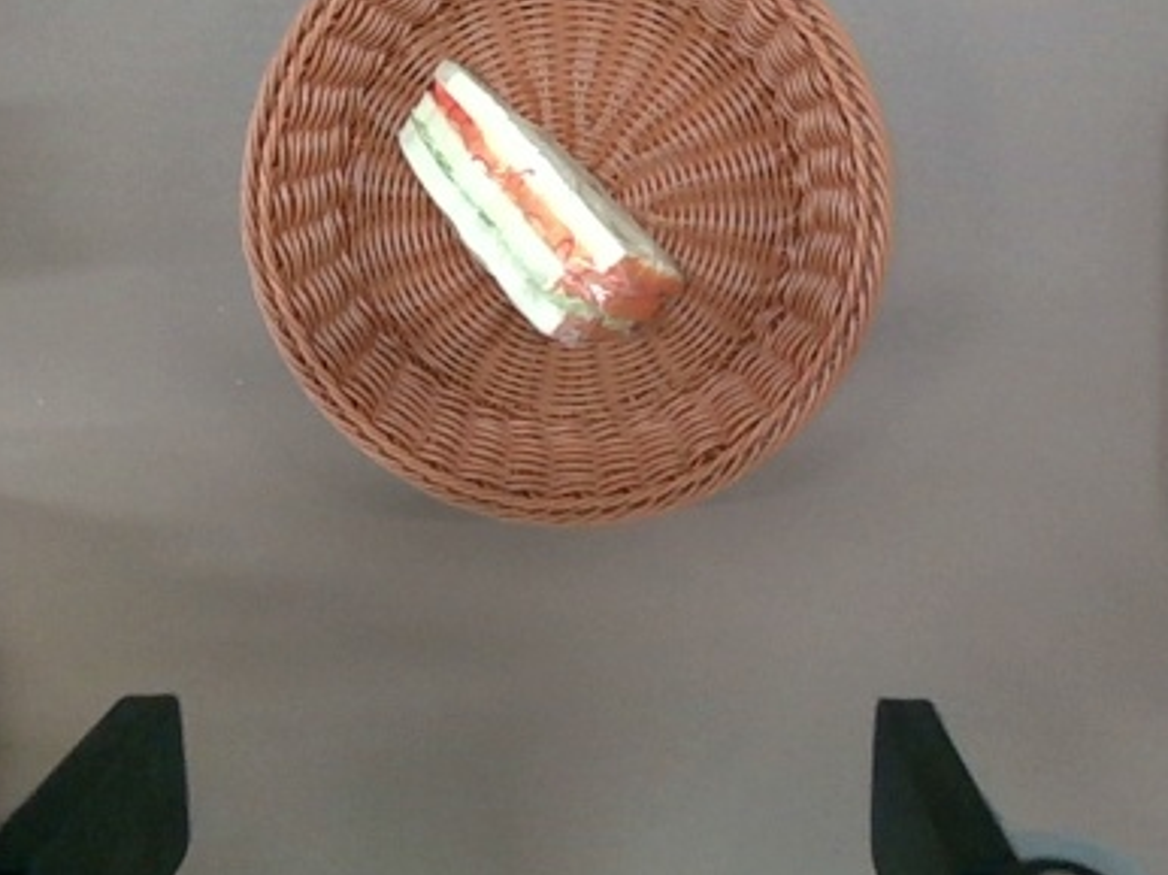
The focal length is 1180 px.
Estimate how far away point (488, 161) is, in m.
0.501
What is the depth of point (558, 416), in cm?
59.1
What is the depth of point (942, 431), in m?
0.614
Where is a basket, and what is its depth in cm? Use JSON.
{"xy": [331, 340], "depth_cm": 55.7}
